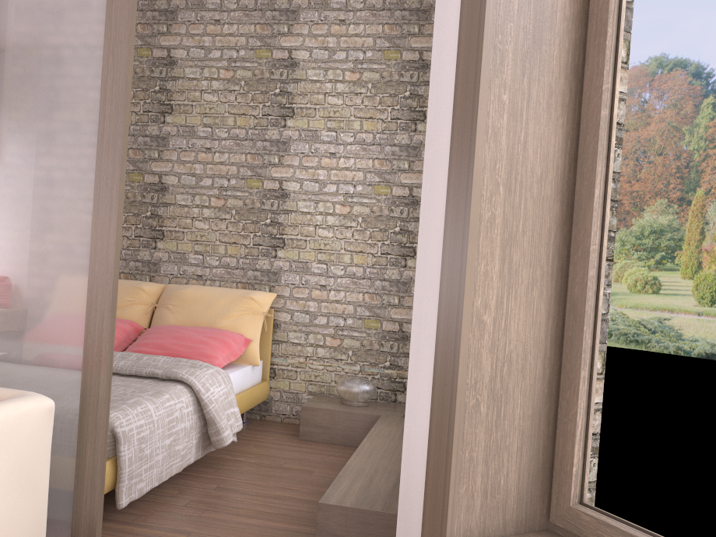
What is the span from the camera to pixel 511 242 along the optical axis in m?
2.03

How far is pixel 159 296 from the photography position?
533cm

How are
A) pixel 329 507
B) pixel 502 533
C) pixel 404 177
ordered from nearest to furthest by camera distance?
pixel 502 533, pixel 329 507, pixel 404 177

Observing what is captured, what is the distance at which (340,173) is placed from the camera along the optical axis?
5187 mm

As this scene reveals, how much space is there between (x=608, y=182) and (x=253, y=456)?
119 inches

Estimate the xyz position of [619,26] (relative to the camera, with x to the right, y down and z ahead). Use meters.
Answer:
(0.76, -0.70, 2.03)

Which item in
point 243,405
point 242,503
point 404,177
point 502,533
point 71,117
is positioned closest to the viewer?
point 502,533

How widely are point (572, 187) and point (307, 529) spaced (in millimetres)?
2028

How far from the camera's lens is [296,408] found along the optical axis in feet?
17.2

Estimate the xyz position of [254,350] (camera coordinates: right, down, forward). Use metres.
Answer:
(-0.75, 0.59, 4.96)

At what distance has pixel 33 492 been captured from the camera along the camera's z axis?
2.21 meters

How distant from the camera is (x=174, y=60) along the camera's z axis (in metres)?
5.44

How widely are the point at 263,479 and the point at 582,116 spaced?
2.71m

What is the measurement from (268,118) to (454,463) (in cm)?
386

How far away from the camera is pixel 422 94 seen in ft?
16.7

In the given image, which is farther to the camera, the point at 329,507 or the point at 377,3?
the point at 377,3

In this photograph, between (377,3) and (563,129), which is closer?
(563,129)

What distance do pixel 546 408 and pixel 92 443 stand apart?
5.16 ft

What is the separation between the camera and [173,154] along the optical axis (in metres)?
5.43

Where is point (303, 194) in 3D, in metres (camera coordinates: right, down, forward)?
(-0.41, -0.56, 5.24)

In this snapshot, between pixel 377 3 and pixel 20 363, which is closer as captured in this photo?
pixel 20 363

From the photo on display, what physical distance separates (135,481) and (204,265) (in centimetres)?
246

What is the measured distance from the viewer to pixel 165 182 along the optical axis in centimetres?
545
